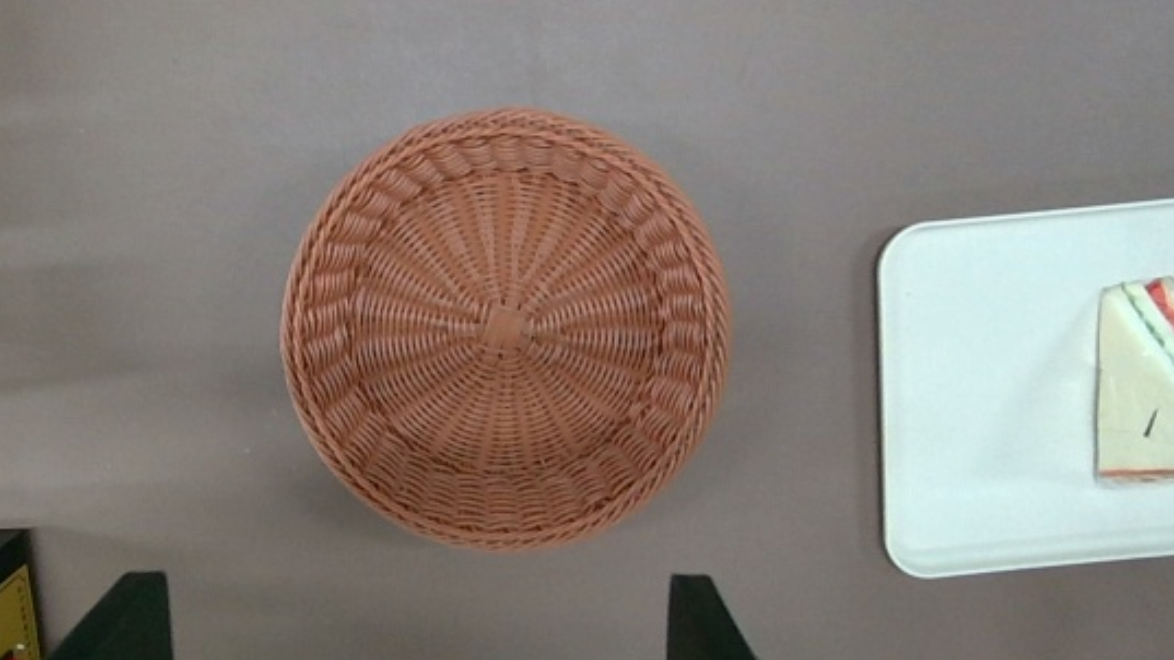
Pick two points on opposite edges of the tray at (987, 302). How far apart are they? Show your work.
True size ≈ 26.2 cm
Edges: (1029, 216), (1037, 565)
Size in pixels = √((1037 - 1029)² + (565 - 216)²) = 349 px
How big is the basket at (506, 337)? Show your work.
True size ≈ 29.1 cm
Edges: (349, 486), (663, 173)
Size in pixels = √((663 - 349)² + (486 - 173)²) = 443 px
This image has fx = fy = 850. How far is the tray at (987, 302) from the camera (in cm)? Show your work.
Distance = focal length × true size / size in pixels = 850 × 26.2 / 349 = 63.8 cm
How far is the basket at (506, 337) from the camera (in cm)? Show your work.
Distance = focal length × true size / size in pixels = 850 × 29.1 / 443 = 55.8 cm
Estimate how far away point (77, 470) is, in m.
0.623
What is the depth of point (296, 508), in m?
0.627
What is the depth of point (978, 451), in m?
0.620
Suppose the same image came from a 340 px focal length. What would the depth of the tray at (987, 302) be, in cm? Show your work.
Distance = focal length × true size / size in pixels = 340 × 26.2 / 349 = 25.5 cm
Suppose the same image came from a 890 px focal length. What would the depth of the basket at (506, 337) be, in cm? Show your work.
Distance = focal length × true size / size in pixels = 890 × 29.1 / 443 = 58.5 cm
